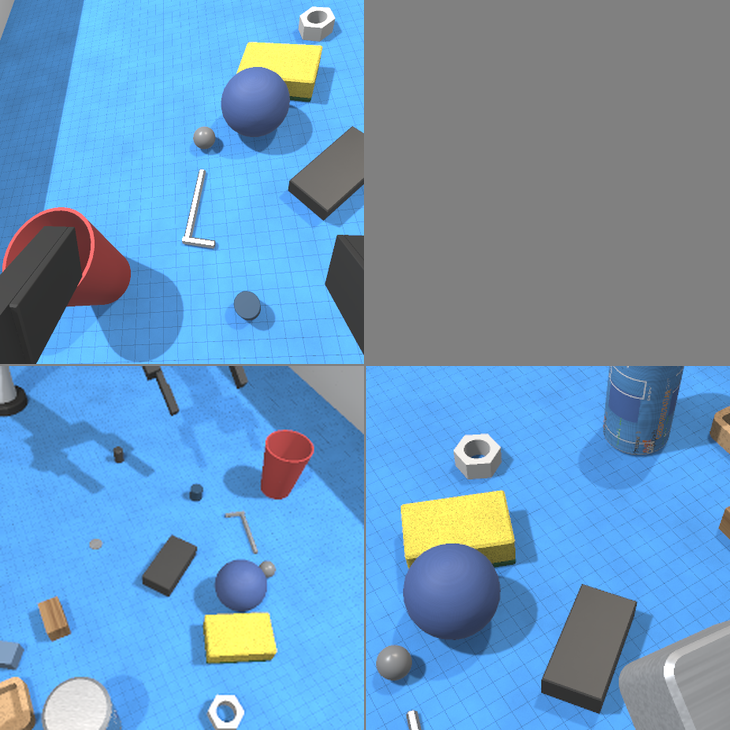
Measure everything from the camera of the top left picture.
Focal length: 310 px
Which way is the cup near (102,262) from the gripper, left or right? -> left
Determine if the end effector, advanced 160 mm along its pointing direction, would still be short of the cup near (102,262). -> No.
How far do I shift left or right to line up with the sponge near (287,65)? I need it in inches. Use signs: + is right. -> 3.9
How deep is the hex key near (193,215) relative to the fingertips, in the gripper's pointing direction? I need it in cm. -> 19.6
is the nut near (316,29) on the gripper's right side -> Yes.
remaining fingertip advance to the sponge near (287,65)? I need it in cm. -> 29.3
